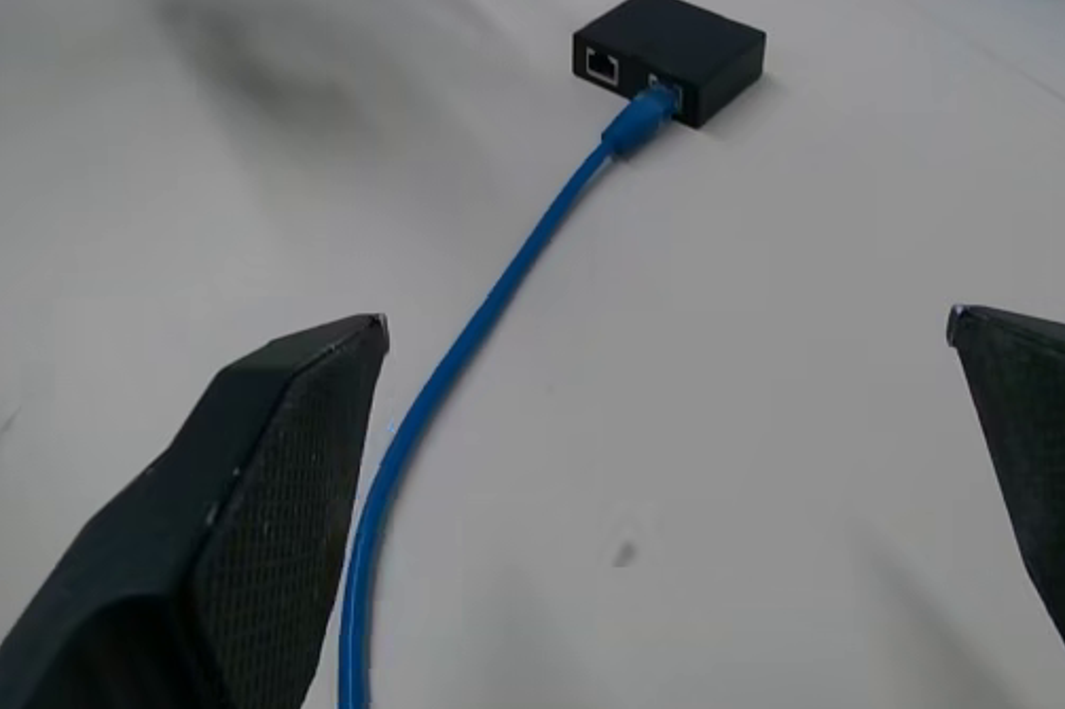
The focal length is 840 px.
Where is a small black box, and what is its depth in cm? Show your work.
Location: (655, 41)
Opposite edges: (589, 25), (745, 86)
Size in the image = sqrt((745 - 589)^2 + (86 - 25)^2) = 168 px
Physical size: about 6.0 cm
Distance = focal length * physical size / size in the image = 840 * 6.0 / 168 = 30.0 cm
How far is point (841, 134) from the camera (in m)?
0.29
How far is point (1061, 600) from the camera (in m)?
0.08
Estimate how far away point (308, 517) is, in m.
0.08
